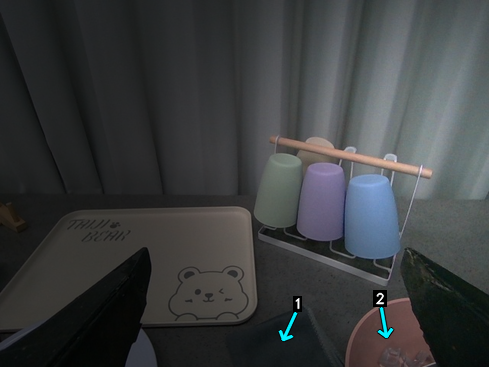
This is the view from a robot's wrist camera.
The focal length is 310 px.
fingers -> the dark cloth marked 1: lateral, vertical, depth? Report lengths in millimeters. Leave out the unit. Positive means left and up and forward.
-39, -281, 154
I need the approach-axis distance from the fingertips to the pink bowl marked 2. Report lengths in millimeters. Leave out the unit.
127
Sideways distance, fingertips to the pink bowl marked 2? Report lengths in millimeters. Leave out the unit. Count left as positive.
-145
